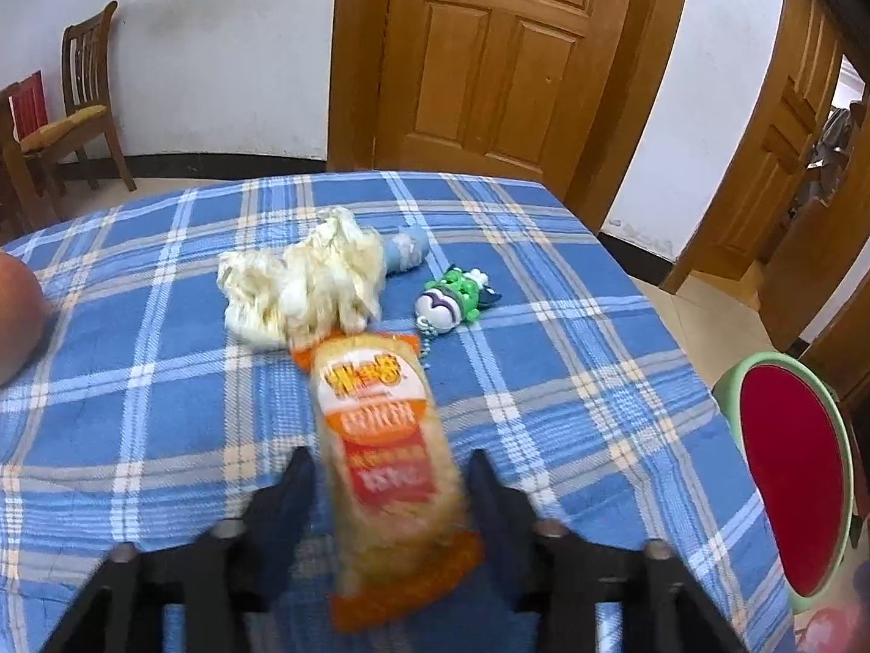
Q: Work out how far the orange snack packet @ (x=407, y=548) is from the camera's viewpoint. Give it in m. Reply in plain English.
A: The orange snack packet @ (x=407, y=548) sits 0.096 meters from the camera.
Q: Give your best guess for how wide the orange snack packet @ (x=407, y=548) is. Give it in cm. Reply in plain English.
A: A grasp on the orange snack packet @ (x=407, y=548) requires a jaw opening of about 4.0 centimeters.
